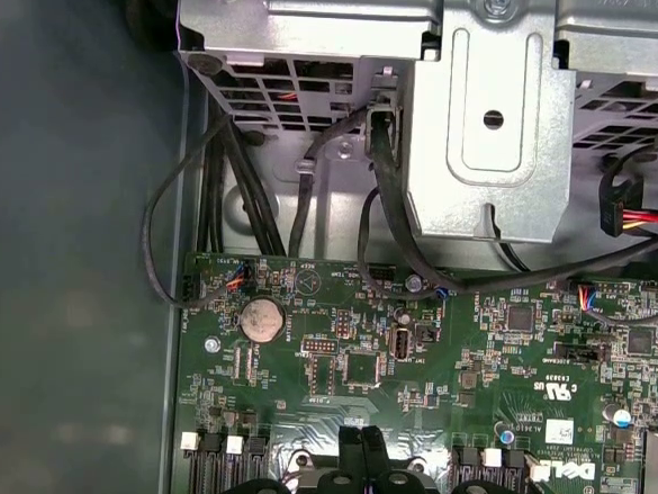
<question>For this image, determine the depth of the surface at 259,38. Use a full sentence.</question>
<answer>The camera sees the surface at 259,38 at a depth of 0.137 metres.</answer>
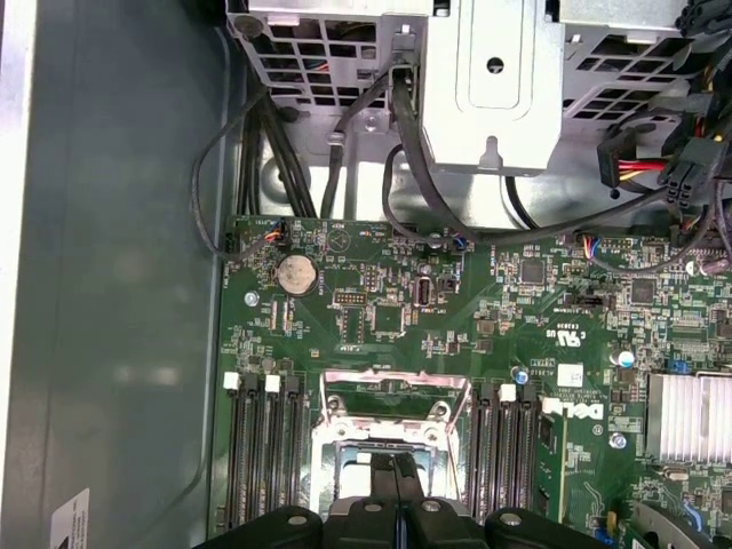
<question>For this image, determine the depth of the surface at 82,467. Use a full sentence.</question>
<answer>The camera sees the surface at 82,467 at a depth of 0.132 metres.</answer>
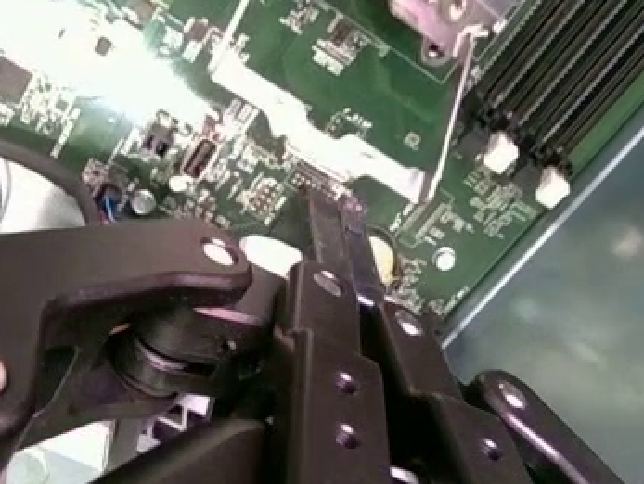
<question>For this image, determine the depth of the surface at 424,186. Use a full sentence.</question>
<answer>The camera sees the surface at 424,186 at a depth of 0.237 metres.</answer>
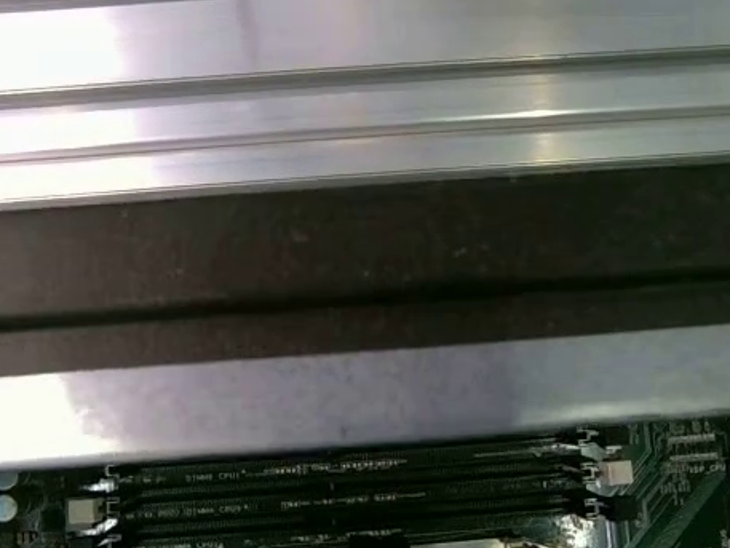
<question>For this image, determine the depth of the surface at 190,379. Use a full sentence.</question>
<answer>The camera sees the surface at 190,379 at a depth of 0.045 metres.</answer>
